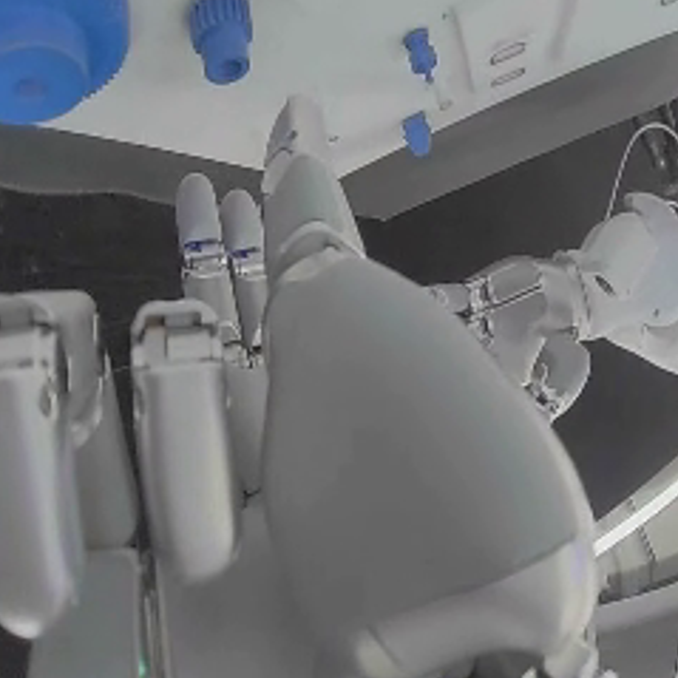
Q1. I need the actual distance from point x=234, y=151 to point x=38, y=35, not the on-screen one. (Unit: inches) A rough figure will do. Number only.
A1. 6

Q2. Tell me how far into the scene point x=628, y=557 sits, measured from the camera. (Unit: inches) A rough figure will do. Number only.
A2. 93

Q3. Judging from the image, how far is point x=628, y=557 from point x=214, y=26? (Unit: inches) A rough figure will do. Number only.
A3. 140

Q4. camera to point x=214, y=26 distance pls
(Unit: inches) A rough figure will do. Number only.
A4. 4

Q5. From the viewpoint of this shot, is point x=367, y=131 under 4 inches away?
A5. no

